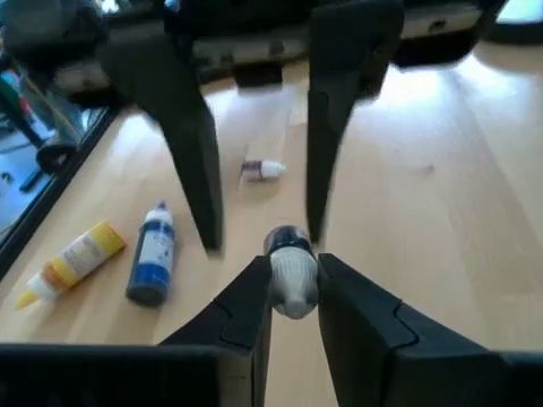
Query: Based on this photo, what's the distance between the small bottle at pixel (x=291, y=275) and the spot at (x=166, y=302)? Tell me briefly.
Result: Around 23.9cm.
Query: More than 6.9cm between the camera and the small bottle at pixel (x=291, y=275)? Answer yes or no.
Result: Yes.
Query: Work out how far the spot at (x=125, y=75) is from the camera's viewpoint. Tell me briefly.
Result: Roughly 12.8cm from the viewpoint.
Query: Nearer to camera: the spot at (x=265, y=277), or the spot at (x=88, y=29)? Tell me briefly.
Result: The spot at (x=265, y=277) is the nearer one.
Query: How far apart, point to point, are the spot at (x=125, y=75) and the spot at (x=376, y=326)? Tell me briefly.
Result: Somewhere around 11.7cm.
Query: Please estimate how far the spot at (x=88, y=29) lies from the spot at (x=265, y=277). Tell me briefly.
Result: About 11.4cm.
Query: Tell me the distance from the camera to the spot at (x=29, y=300). Tell me briefly.
Result: Close to 34.3cm.
